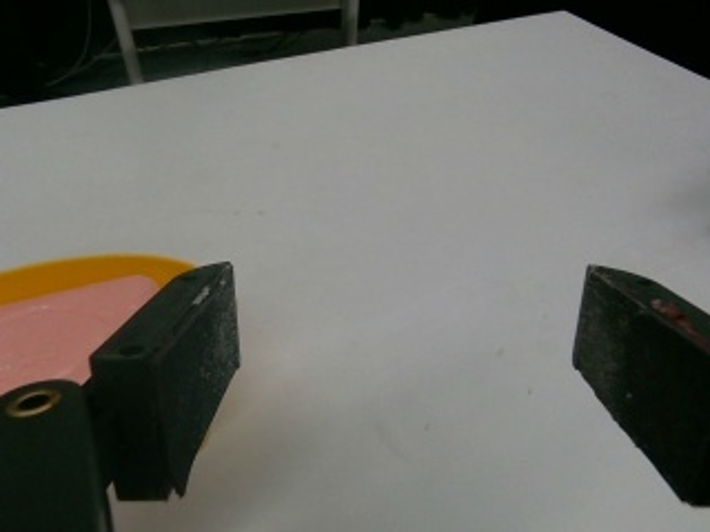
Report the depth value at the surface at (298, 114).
Estimated at 36 centimetres.

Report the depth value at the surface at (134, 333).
Estimated at 7 centimetres.

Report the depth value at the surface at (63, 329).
Estimated at 16 centimetres.

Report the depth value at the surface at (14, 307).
Estimated at 16 centimetres.

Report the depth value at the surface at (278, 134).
Estimated at 34 centimetres.

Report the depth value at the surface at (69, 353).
Estimated at 15 centimetres.

